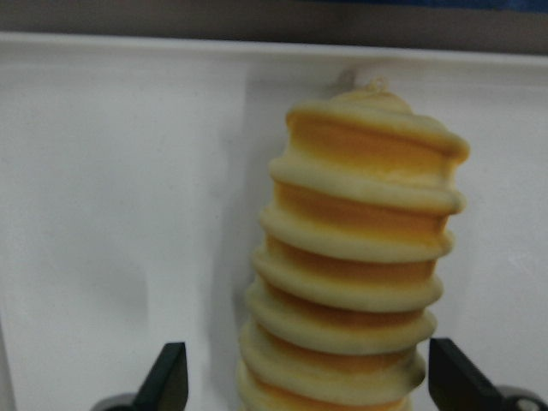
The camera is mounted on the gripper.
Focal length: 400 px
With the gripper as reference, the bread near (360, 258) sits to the right.
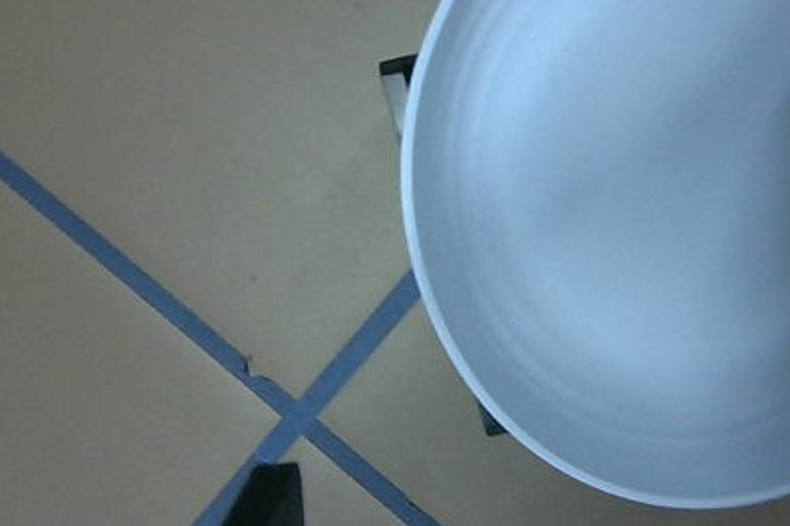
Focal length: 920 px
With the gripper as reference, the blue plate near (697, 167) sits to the right.
